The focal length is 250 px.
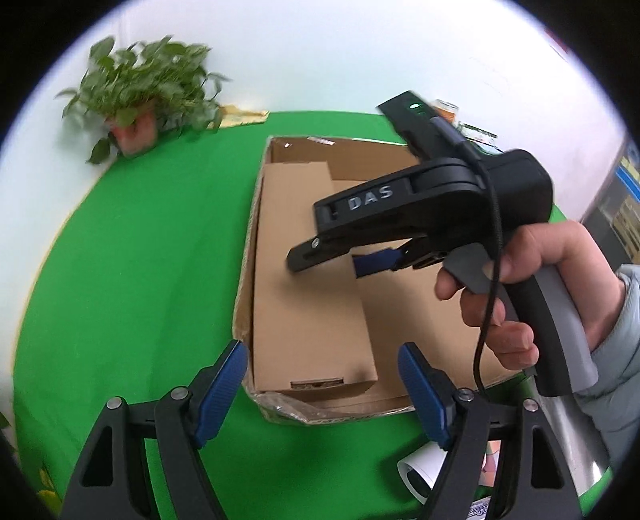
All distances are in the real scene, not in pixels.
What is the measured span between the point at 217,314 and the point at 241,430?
0.12 meters

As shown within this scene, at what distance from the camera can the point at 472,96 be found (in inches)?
23.36

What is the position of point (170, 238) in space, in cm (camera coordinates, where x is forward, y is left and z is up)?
(30.9, 21.6, 5.5)

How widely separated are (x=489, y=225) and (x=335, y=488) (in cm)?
23.1

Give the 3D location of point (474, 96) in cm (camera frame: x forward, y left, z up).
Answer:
(59.3, -57.1, 66.5)

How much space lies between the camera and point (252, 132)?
0.56m

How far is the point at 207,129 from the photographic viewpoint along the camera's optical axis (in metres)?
0.59

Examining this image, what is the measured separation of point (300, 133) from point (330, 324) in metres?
0.56

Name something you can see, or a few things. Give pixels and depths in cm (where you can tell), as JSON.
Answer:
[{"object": "potted plant", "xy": [140, 104], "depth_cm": 39.8}, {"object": "white roll", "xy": [420, 468]}, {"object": "long brown carton", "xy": [308, 280], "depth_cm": 18.5}, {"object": "pale sleeve", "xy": [616, 360]}, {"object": "green cloth", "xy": [140, 260], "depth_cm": 28.4}, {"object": "open cardboard box", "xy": [420, 320], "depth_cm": 25.3}]

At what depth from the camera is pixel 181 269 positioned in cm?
27.6

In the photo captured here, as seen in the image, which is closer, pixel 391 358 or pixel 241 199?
pixel 391 358

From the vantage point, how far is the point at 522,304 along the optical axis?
115 mm

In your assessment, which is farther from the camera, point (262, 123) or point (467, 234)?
point (262, 123)

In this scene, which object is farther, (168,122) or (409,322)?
(168,122)

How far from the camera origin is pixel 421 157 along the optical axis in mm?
139

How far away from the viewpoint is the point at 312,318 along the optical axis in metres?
0.17

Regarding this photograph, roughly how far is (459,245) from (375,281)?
0.14 m

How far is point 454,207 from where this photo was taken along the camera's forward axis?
109mm
